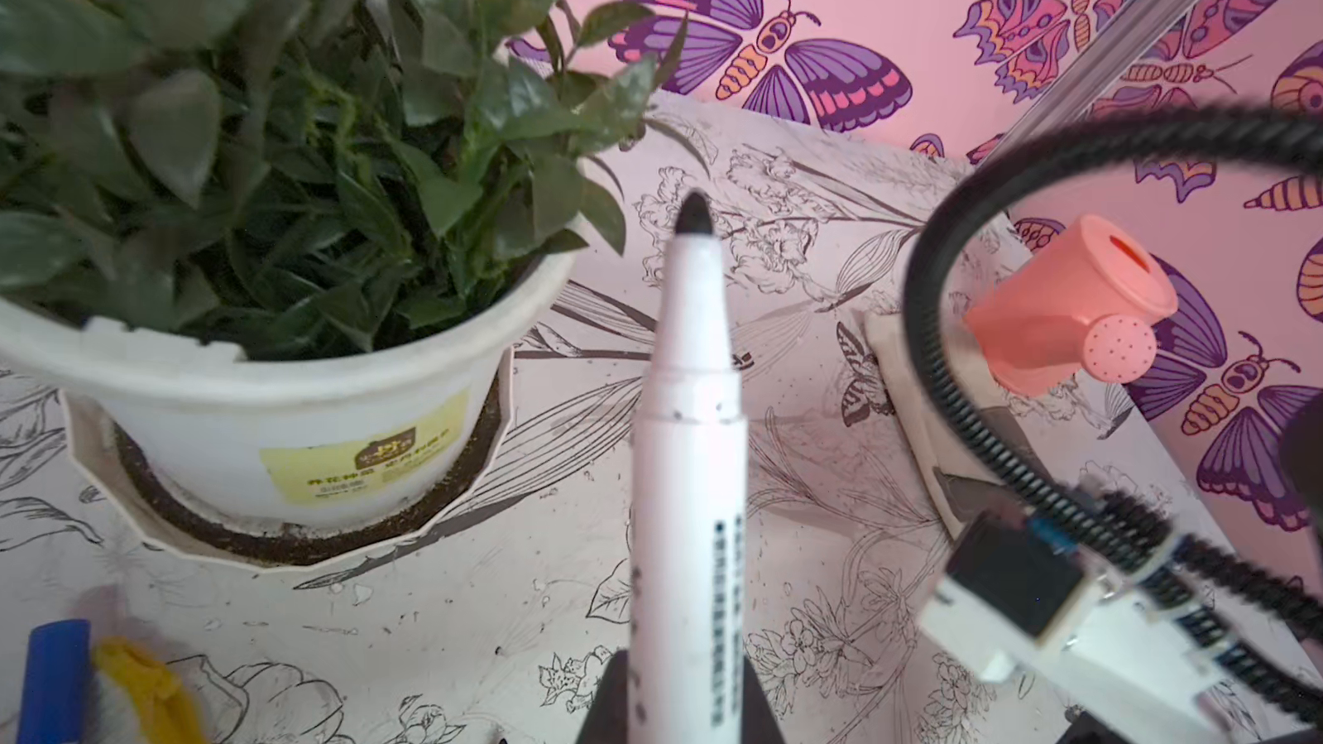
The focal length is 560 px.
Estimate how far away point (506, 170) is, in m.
0.135
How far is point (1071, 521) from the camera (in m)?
0.162
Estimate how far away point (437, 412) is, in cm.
18.8
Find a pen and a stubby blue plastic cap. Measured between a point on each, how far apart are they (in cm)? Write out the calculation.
Pen: pixel (689, 426), depth ≈ 5.5 cm
Stubby blue plastic cap: pixel (60, 643), depth ≈ 17.3 cm
Gap in the image plane ≈ 20.7 cm
Depth gap = 17.3 − 5.5 = 11.8 cm
Distance = √(gap in the image plane² + depth gap²) = √(20.7² + 11.8²) = 23.8 cm
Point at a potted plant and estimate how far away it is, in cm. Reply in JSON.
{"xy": [176, 112], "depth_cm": 9.6}
